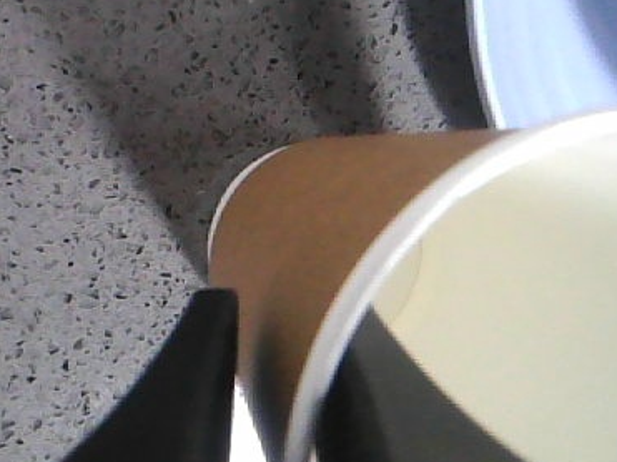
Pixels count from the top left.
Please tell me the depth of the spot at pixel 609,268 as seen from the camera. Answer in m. Maybe 0.134 meters.
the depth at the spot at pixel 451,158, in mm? 92 millimeters from the camera.
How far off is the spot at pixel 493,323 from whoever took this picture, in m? That's 0.156 meters.
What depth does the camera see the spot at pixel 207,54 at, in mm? 194 millimeters from the camera.
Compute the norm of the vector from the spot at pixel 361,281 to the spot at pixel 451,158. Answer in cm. 1.8 centimeters or so.
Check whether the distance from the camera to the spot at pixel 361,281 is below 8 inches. Yes
